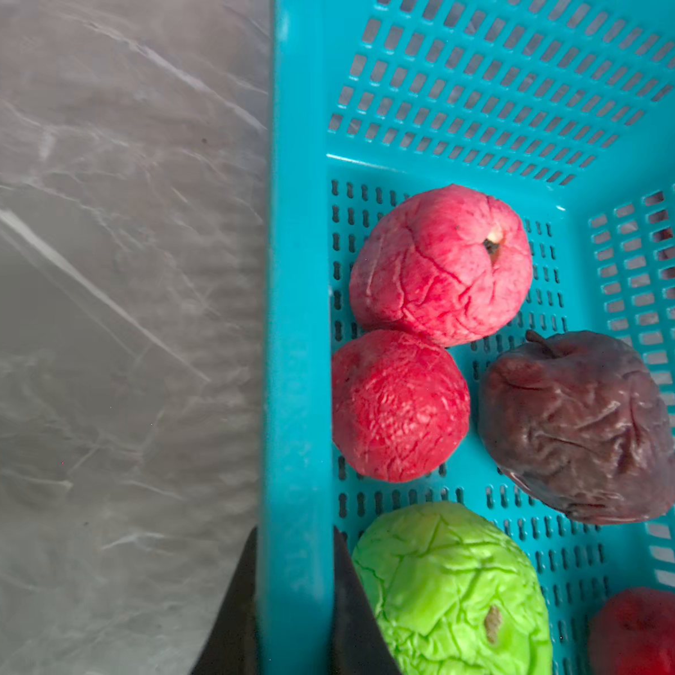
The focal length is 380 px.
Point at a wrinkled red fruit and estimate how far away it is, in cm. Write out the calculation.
Pixel: (441, 277)
Endpoints: (363, 246), (530, 283)
Size in the image = √((530 − 363)² + (283 − 246)²) = 171 px
Actual size ≈ 7.2 cm
Distance = focal length × actual size / size in the image = 380 × 7.2 / 171 = 16.0 cm
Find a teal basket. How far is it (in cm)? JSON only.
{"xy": [643, 120], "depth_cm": 20.4}
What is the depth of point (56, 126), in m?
0.193
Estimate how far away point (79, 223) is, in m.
0.184
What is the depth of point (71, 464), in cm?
16.0
